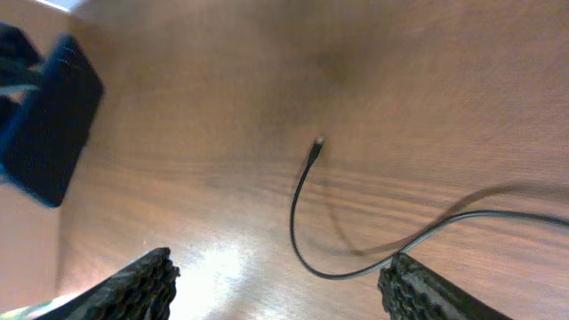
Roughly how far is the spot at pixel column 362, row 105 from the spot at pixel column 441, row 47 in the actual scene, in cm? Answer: It's about 8.3 cm.
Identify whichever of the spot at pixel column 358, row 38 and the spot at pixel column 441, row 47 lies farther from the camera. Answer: The spot at pixel column 358, row 38, I'd say.
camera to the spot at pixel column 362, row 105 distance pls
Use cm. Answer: Roughly 29.1 cm from the viewpoint.
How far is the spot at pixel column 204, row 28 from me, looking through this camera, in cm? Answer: I'd estimate 45.7 cm.
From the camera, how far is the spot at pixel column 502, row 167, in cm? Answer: 21.9 cm from the camera.
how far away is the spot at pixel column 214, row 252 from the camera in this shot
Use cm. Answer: I'd estimate 41.6 cm.
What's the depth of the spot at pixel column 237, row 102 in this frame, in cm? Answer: It's 40.2 cm away.
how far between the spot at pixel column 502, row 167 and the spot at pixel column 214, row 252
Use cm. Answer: About 35.5 cm.
